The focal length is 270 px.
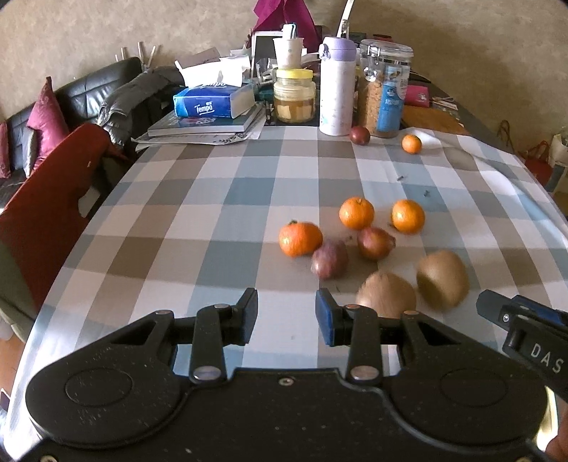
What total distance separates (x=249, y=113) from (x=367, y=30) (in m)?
1.175

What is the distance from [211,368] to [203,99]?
55.9 cm

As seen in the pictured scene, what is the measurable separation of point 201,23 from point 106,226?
1.486 metres

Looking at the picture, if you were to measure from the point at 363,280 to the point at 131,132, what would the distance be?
27.78 inches

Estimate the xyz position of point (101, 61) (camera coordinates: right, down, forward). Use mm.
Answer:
(-1309, -1210, 1278)

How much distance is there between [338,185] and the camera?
0.371 m

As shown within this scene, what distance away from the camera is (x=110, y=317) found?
0.232 metres

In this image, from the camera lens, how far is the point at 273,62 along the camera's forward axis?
2.163ft

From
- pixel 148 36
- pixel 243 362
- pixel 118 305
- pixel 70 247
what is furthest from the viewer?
pixel 148 36

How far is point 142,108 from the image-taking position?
66.4cm

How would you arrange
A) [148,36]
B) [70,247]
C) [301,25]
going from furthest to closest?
[148,36] → [301,25] → [70,247]

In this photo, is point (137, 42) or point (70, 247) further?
point (137, 42)

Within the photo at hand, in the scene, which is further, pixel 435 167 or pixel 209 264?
pixel 435 167

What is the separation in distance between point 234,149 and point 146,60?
153.1 cm

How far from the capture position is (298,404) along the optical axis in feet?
0.165

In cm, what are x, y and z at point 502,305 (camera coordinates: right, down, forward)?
(13.8, 4.7, 12.2)

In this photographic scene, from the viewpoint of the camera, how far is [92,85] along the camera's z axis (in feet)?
4.023

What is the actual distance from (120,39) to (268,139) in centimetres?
169.3

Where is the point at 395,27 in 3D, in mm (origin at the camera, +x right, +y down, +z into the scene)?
(622, -1142, 1077)

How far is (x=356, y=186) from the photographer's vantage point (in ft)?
1.212

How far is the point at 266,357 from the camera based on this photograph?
0.210 m

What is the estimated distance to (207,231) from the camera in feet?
1.041

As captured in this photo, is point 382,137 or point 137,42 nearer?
point 382,137
